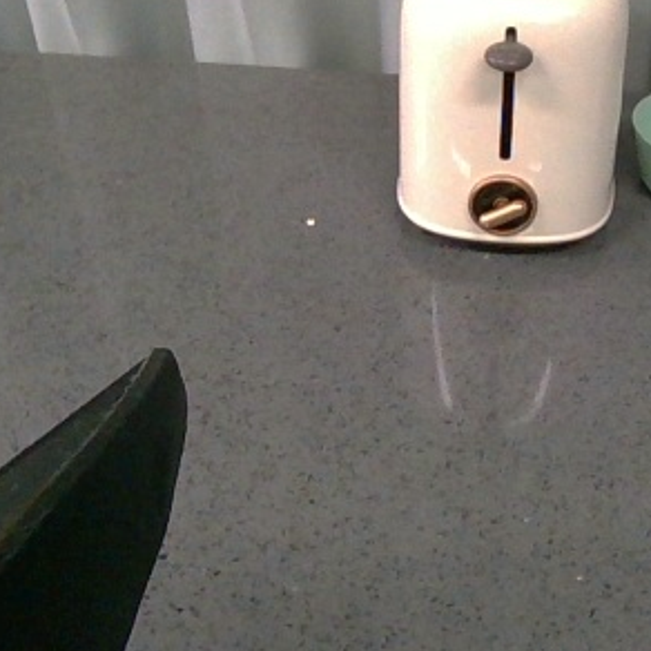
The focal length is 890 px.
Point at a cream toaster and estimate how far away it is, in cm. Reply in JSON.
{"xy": [509, 52], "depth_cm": 44.8}
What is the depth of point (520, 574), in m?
0.353
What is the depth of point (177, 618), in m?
0.336
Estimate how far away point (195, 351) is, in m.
0.468
